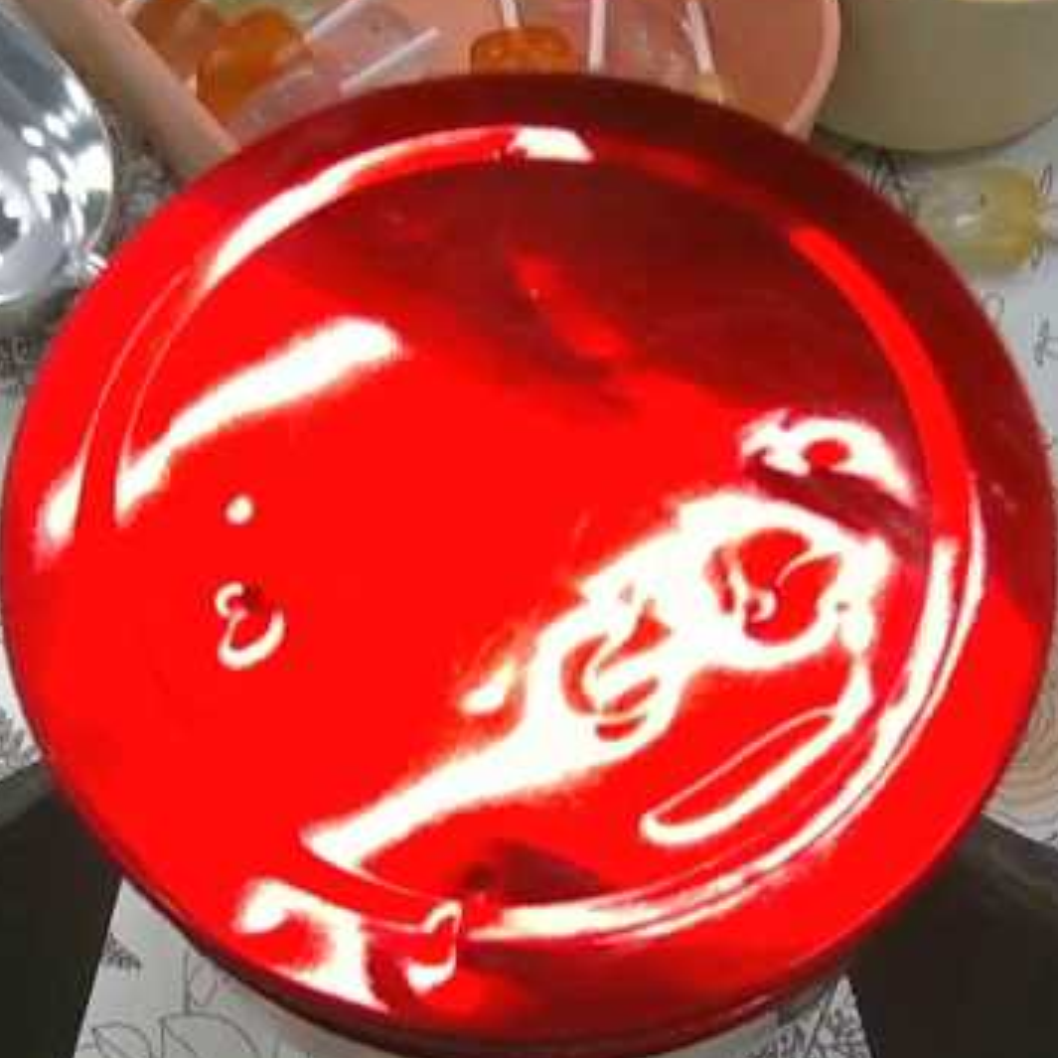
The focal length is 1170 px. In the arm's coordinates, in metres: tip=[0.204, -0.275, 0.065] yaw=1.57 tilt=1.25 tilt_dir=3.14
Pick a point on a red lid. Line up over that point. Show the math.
Red lid: at (526, 520)
Spot straight below the gripper: (469, 775)
Offset right in the picture ≈ 0.005 m
Offset up in the picture ≈ -0.002 m
Picture right, in the arm's axes = (cos(yaw), sin(yaw)) = (cos(1.57), sin(1.57)) = (0.001, 1.000)
Picture up, in the arm's axes = (-sin(yaw), cos(yaw)) = (-1.000, 0.001)
Move = offset right · picture right + offset up · picture up = 0.005 · (0.001, 1.000) + (-0.002) · (-1.000, 0.001) = (0.002, 0.005) m
Target = tip + move = (0.204, -0.275) + (0.002, 0.005) = (0.206, -0.270) m
Length of the move = √(0.002² + 0.005²) = 0.005 m
Lined up before the move (within 0.02 m)? 0.005 < 0.02, so yes
